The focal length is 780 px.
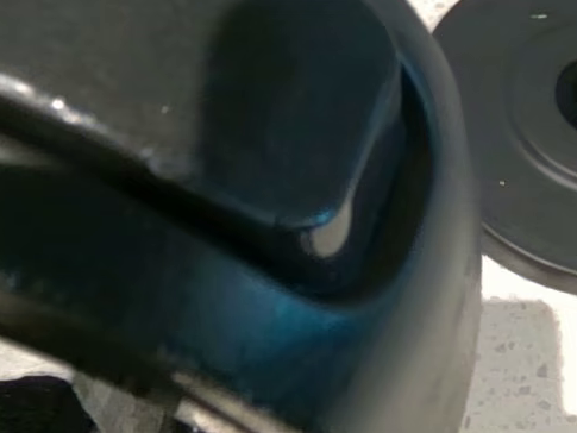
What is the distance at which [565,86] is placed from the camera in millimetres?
264

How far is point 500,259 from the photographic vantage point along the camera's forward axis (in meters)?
0.263

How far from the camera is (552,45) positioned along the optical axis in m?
0.277

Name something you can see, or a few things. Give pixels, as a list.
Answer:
- electric kettle [55, 79]

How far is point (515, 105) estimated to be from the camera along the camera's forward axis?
10.56 inches
